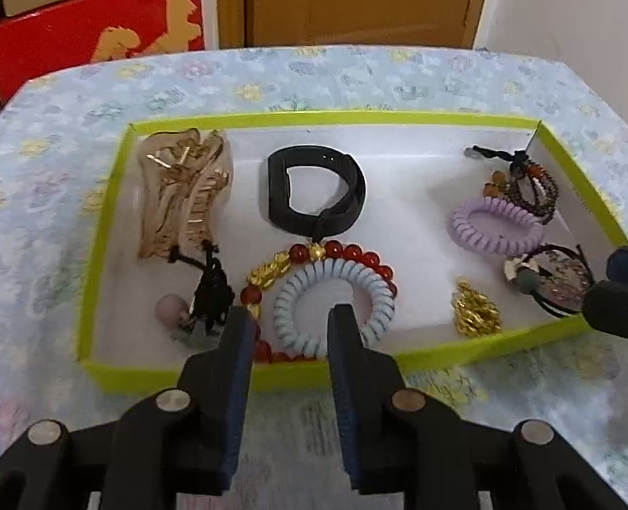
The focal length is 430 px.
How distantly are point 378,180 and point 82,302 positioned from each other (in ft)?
0.586

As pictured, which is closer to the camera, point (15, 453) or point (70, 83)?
point (15, 453)

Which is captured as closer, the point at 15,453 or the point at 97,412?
the point at 15,453

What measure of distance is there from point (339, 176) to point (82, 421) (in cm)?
19.3

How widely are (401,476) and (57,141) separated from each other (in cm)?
29.9

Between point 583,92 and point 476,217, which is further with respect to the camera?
point 583,92

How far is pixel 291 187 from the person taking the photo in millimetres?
246

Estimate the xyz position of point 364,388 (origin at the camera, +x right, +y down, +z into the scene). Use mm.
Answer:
(11, 29, 89)

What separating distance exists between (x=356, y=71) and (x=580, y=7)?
112.6 centimetres

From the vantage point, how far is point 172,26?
65.1 centimetres

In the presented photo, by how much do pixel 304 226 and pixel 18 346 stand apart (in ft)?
0.511

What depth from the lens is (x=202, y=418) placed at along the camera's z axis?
7.8 cm

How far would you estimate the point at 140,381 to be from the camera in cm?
14.9

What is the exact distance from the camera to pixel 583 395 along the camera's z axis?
177 millimetres

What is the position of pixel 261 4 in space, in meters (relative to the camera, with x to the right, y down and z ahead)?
(-0.112, -0.555, 0.833)

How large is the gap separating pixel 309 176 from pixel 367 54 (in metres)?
0.186

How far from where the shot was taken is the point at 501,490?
7.0 cm

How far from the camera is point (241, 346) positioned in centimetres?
10.1

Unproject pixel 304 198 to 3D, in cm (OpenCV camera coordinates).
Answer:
(-0.5, -3.2, 24.1)

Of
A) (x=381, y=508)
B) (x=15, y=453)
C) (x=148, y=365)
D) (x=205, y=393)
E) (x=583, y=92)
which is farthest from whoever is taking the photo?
(x=583, y=92)

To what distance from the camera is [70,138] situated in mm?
262

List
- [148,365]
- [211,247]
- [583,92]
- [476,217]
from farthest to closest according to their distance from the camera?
[583,92] → [476,217] → [211,247] → [148,365]

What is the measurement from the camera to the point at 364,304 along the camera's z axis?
0.201m
